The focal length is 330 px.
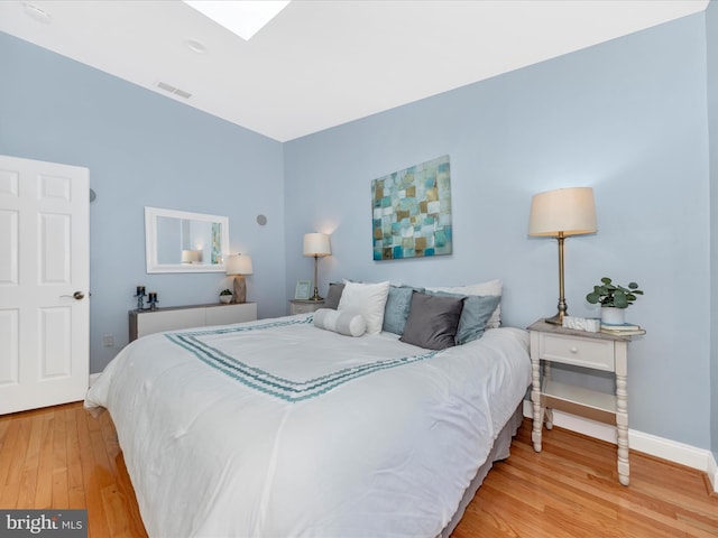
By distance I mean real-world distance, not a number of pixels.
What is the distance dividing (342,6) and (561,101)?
5.41ft

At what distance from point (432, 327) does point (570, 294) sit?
108 cm

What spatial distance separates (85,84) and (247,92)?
1.41 meters

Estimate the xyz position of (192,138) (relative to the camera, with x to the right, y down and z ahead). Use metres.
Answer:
(-1.87, -1.47, 3.65)

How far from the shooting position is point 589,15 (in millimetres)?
2002

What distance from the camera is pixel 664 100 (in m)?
1.99

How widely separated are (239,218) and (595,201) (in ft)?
11.9

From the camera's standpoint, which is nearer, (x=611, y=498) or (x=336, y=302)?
(x=611, y=498)

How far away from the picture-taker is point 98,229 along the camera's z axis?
9.99 feet

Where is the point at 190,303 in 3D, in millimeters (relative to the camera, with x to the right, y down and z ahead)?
(-1881, 381, 3627)

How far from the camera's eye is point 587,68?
225cm

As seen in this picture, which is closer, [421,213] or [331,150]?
[421,213]

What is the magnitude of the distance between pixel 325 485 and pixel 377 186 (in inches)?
114

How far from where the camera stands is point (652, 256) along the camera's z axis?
202 cm

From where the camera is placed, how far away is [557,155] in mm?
2354

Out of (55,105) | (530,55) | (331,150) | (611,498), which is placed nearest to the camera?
(611,498)

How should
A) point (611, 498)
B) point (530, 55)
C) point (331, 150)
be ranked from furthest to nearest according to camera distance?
point (331, 150), point (530, 55), point (611, 498)

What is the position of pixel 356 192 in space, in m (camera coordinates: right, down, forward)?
(-0.03, -0.85, 3.61)

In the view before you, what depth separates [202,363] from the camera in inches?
58.4

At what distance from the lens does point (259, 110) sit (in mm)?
3566

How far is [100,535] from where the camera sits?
137 centimetres

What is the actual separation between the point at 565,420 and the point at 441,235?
166 cm

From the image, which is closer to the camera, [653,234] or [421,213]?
[653,234]
